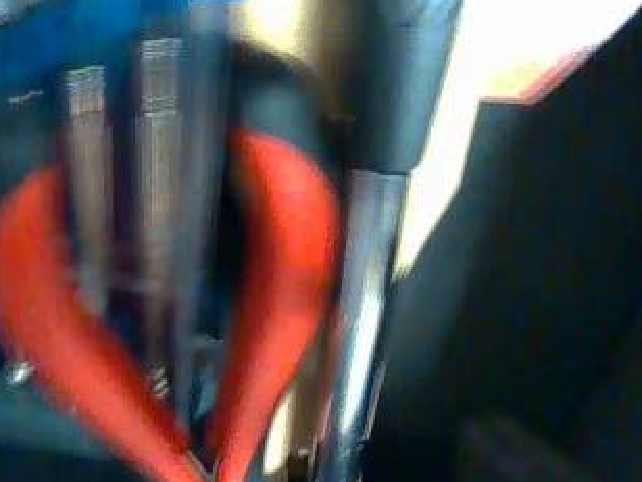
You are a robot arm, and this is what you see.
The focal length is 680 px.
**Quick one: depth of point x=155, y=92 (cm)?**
9.6 centimetres from the camera.

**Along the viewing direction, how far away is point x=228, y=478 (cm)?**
12.9 centimetres from the camera.

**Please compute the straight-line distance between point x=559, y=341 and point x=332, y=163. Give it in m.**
Roughly 0.072 metres in a straight line.

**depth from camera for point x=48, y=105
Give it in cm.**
Around 9.7 centimetres.

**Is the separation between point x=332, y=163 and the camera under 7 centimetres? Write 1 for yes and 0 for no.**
0

